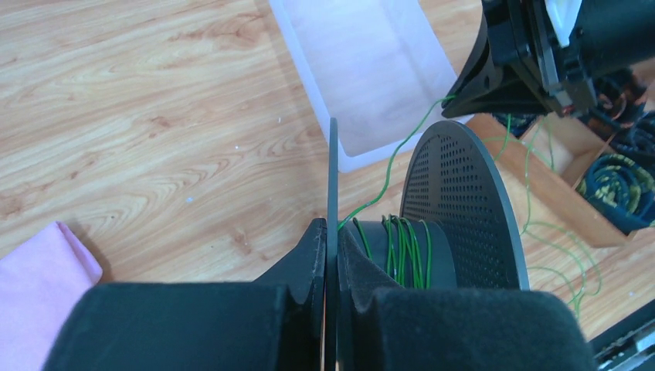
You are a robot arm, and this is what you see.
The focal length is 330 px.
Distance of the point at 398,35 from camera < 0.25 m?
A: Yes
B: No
B
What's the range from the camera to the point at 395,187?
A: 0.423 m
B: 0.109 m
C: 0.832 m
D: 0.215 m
A
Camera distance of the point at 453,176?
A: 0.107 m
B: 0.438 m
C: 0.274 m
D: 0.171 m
D
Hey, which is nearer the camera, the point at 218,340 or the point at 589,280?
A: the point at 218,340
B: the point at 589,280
A
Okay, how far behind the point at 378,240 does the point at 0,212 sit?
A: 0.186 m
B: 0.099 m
A
